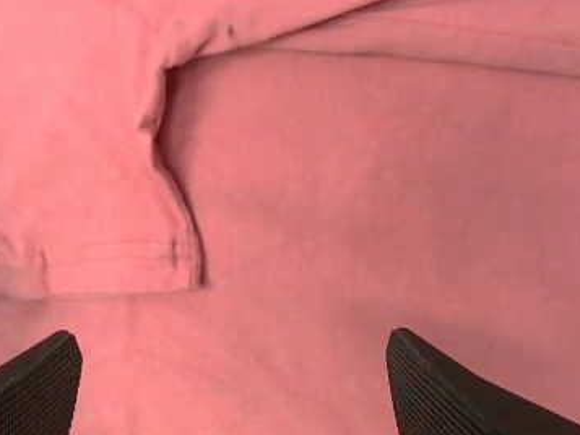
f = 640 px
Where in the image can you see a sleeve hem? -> (41, 265)
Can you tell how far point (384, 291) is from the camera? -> 8.8 inches
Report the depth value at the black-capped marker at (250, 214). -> This image doesn't seem to have a black-capped marker in it.
